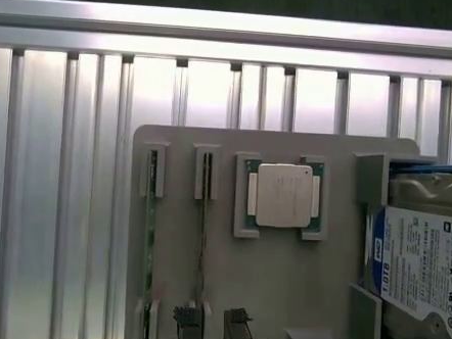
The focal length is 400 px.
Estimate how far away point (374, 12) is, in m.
1.16
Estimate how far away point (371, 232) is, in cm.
27.3
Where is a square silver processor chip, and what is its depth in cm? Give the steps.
Pixel: (285, 186)
Edges: (283, 227), (285, 165)
Apparent size = √((285 − 283)² + (227 − 165)²) = 62 px
Actual size ≈ 4.3 cm
Distance from the camera = focal length × actual size ÷ apparent size = 400 × 4.3 ÷ 62 = 27.7 cm
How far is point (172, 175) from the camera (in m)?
0.28
